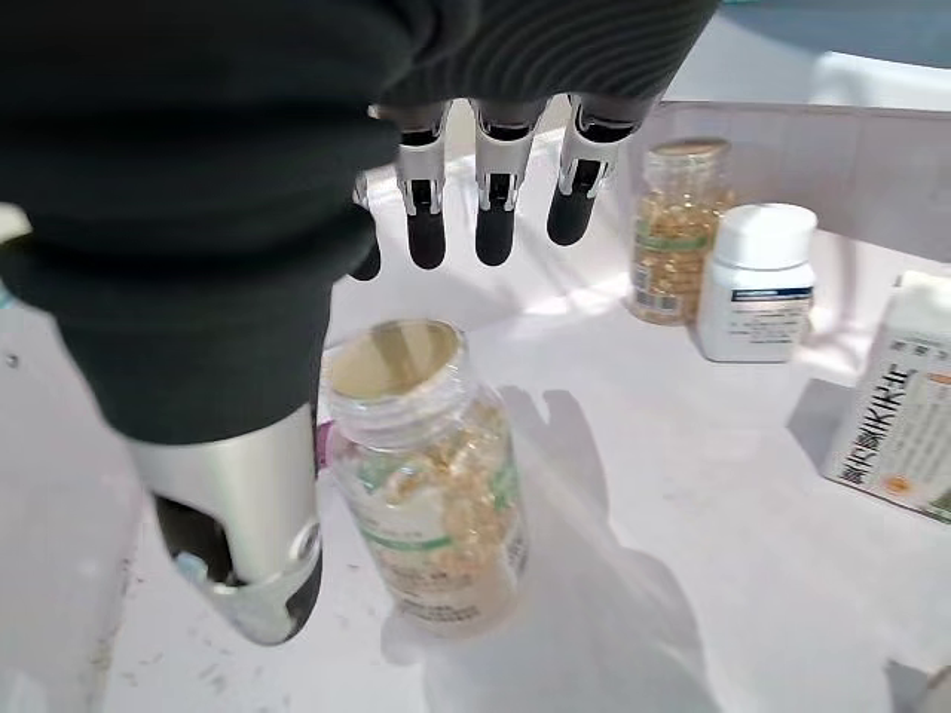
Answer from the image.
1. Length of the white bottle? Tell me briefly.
Estimated 7.5 cm.
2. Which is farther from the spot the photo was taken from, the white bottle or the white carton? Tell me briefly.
The more distant is the white bottle.
